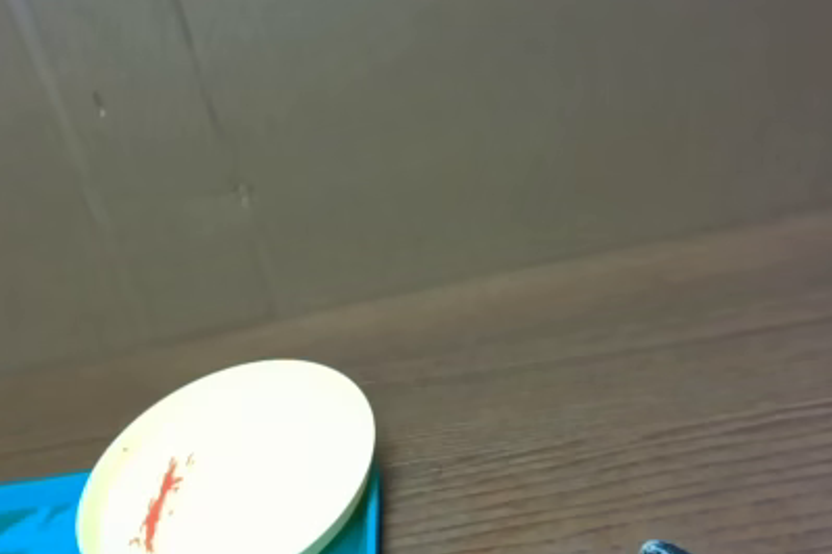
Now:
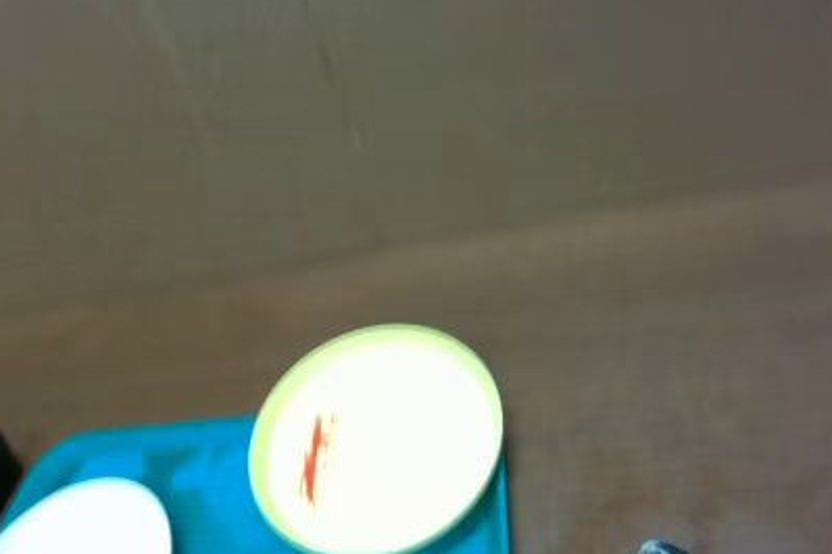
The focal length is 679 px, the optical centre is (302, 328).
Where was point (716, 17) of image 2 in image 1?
[581, 75]
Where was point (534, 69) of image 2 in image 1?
[417, 125]
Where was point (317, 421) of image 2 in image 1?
[170, 466]
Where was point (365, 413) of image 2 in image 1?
[227, 454]
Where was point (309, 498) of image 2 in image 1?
[148, 547]
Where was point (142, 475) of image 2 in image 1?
out of view
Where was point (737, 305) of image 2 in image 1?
[630, 338]
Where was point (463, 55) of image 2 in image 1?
[348, 109]
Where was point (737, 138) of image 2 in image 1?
[617, 198]
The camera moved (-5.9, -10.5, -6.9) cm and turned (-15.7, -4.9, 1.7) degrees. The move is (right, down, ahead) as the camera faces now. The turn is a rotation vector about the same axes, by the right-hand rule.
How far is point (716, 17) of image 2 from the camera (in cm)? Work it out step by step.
Match in image 1: (581, 75)
Lens distortion: small
With the camera's turn undone = (581, 75) rotated by (15.7, 4.9, -1.7) degrees = (694, -198)
Disparity in y = -198 − 17 = -215 px
Pixels from centre = -198 − 328 = -526 px
Depth = (focal length × move down − pixels from centre × move ahead) / disparity = (679 × (-10.5) − (-526) × (-6.9)) / (-215) = (-7129.5 − 3629.4) / (-215) = -10758.9 / (-215) = 50.0 cm
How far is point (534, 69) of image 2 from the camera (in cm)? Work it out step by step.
Match in image 1: (417, 125)
Lens distortion: small
With the camera's turn undone = (417, 125) rotated by (15.7, 4.9, -1.7) degrees = (488, -114)
Disparity in y = -114 − 69 = -183 px
Pixels from centre = -114 − 328 = -442 px
Depth = (focal length × move down − pixels from centre × move ahead) / disparity = (679 × (-10.5) − (-442) × (-6.9)) / (-183) = (-7129.5 − 3049.8) / (-183) = -10179.3 / (-183) = 55.6 cm
